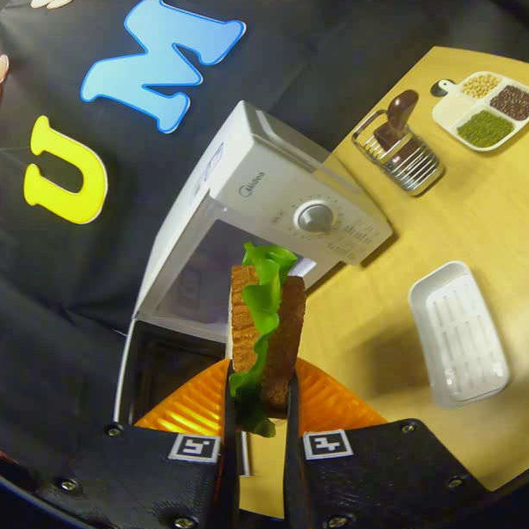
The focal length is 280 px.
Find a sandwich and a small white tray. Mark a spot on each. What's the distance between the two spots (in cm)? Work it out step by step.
Sandwich: pixel (265, 357), depth ≈ 11.2 cm
Small white tray: pixel (465, 357), depth ≈ 20.0 cm
Difference across the image ≈ 22.3 cm
Depth difference = 20.0 - 11.2 = 8.8 cm
Total distance = sqrt(difference across the image^2 + depth difference^2) = sqrt(22.3^2 + 8.8^2) = 24.0 cm
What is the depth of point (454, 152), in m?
0.312
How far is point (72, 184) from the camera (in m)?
0.623
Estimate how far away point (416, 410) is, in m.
0.214
